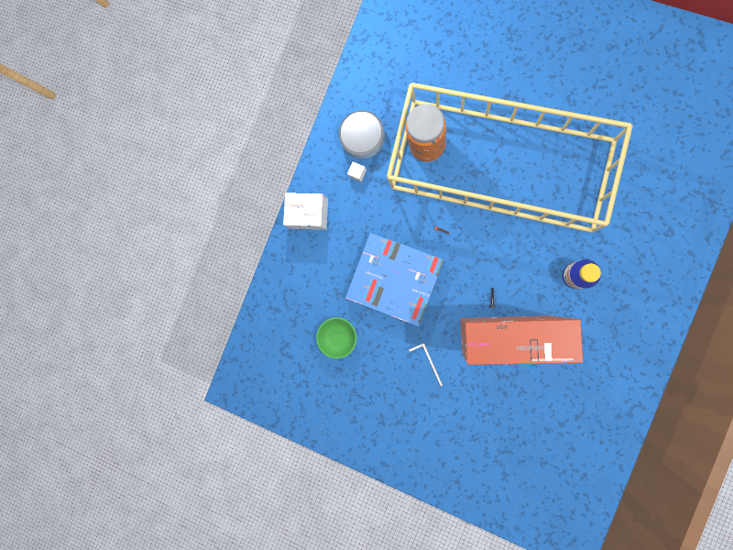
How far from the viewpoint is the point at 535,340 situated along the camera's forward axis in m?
0.745

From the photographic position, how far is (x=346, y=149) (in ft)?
3.250

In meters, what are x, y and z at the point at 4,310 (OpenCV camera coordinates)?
(-1.297, 0.126, 1.883)

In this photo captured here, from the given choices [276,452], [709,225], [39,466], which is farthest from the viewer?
[39,466]

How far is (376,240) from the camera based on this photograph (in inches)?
38.60

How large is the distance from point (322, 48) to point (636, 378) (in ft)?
4.608

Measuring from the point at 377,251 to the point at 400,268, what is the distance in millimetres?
53

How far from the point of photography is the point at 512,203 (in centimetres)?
88.6

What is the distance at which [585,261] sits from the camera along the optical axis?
87.7cm

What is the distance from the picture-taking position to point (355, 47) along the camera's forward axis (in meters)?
1.031

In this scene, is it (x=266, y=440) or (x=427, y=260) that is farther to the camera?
(x=266, y=440)

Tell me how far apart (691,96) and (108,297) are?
1767 millimetres

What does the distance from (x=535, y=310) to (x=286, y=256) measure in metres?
0.481

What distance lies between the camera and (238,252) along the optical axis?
1.768m

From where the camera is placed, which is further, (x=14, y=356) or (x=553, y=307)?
(x=14, y=356)

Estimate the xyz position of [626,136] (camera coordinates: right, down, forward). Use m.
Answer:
(0.428, -0.228, 0.866)

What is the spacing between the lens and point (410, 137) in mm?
894
